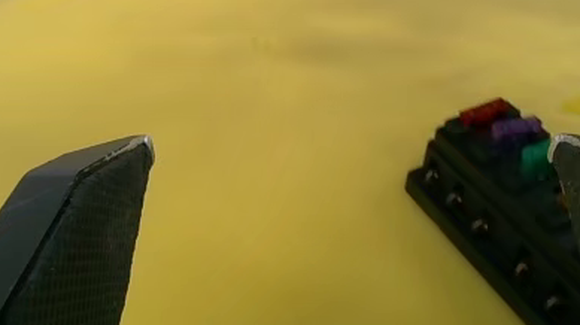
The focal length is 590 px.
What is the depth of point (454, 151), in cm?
21.1
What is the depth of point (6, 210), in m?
0.069
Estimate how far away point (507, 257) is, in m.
0.192
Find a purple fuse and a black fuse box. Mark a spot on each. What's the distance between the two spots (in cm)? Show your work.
Purple fuse: pixel (510, 131), depth ≈ 20.4 cm
Black fuse box: pixel (486, 182), depth ≈ 19.7 cm
Difference in the image plane ≈ 2.0 cm
Depth difference = 20.4 − 19.7 = 0.7 cm
Distance = √(difference in the image plane² + depth difference²) = √(2.0² + 0.7²) = 2.1 cm
